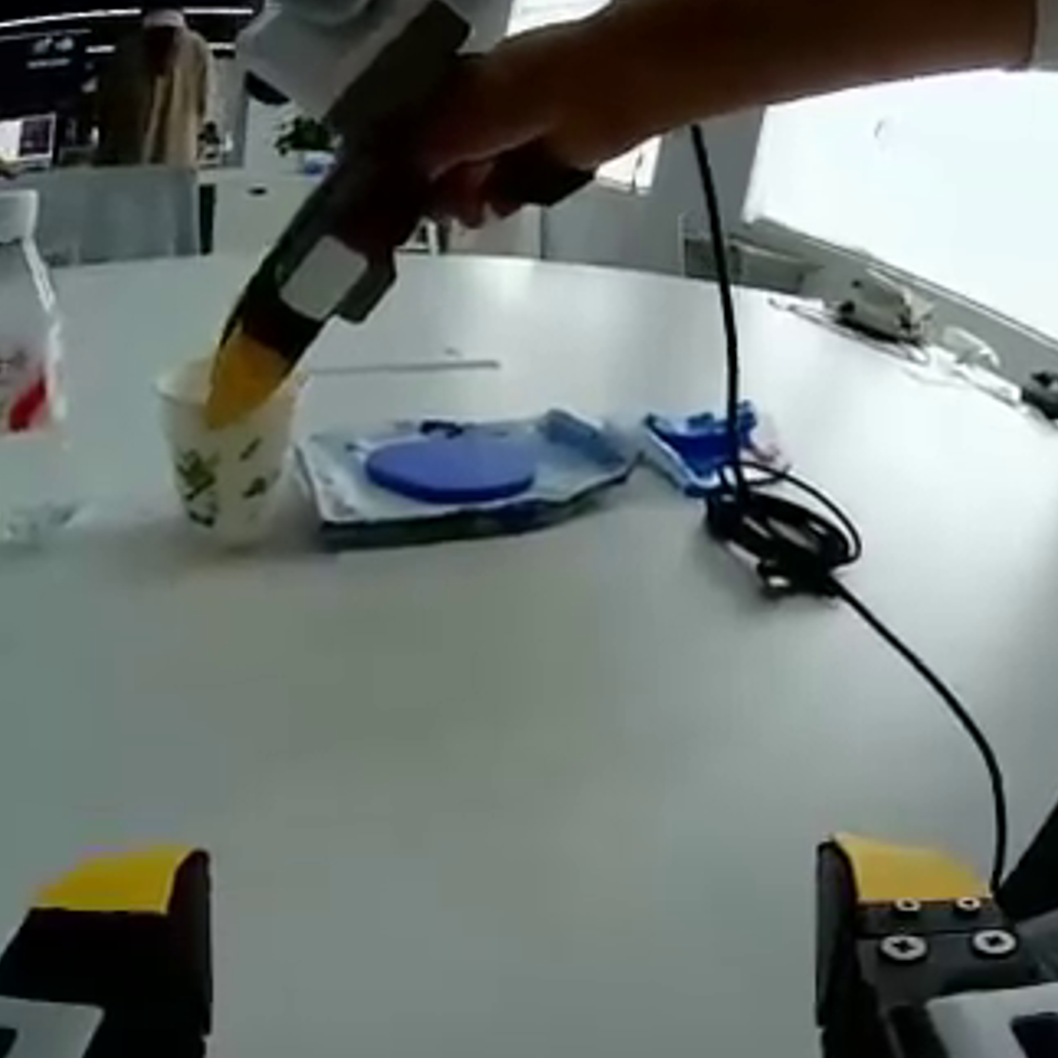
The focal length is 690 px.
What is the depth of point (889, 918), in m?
0.074
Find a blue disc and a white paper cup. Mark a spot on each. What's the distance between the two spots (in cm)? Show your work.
Blue disc: pixel (463, 466), depth ≈ 41.0 cm
White paper cup: pixel (227, 466), depth ≈ 29.4 cm
Offset in the image plane ≈ 10.0 cm
Depth offset = 41.0 - 29.4 = 11.6 cm
Distance = sqrt(offset in the image plane^2 + depth offset^2) = sqrt(10.0^2 + 11.6^2) = 15.3 cm
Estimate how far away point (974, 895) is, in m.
0.074
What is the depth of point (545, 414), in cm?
49.2
